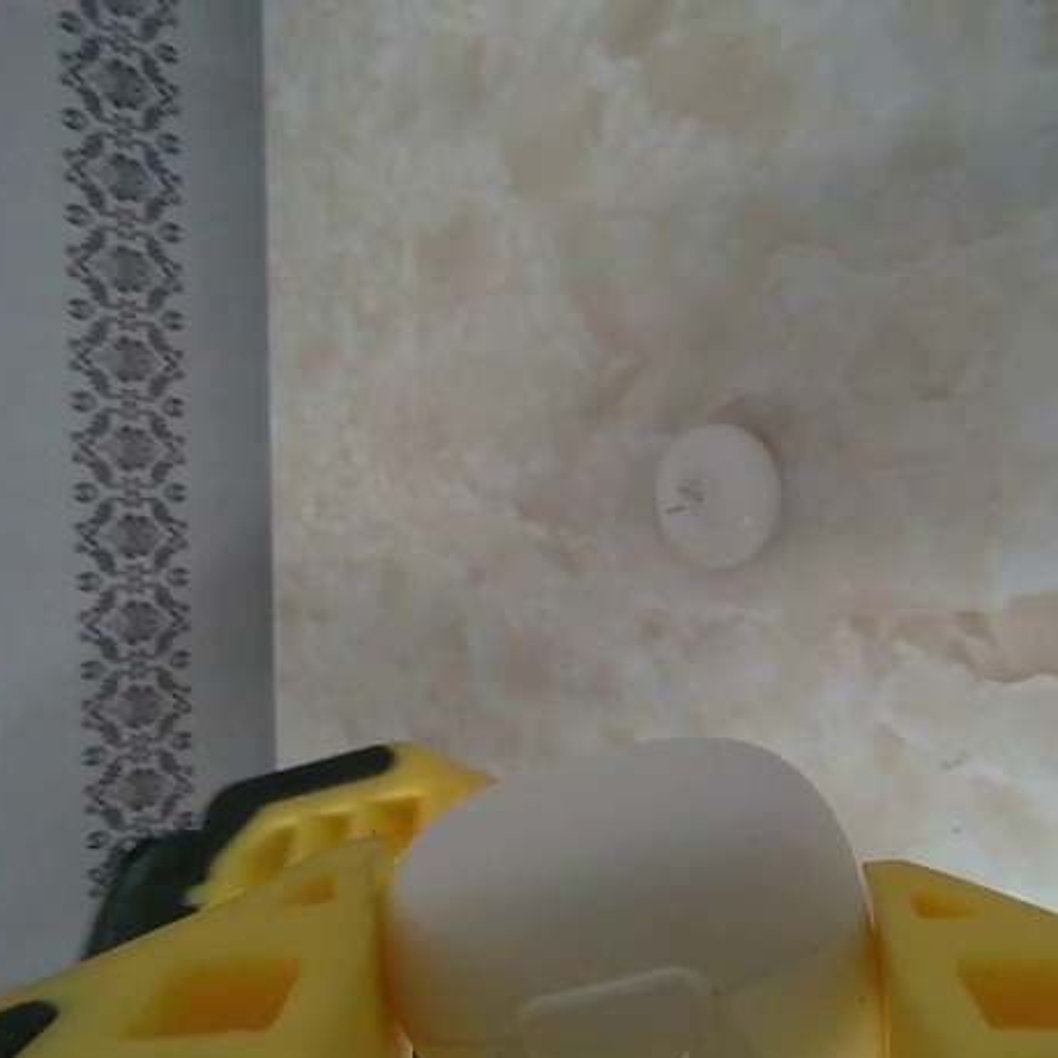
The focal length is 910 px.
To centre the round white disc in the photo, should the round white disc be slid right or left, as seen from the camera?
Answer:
left
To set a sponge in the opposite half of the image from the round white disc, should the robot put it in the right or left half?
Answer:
left
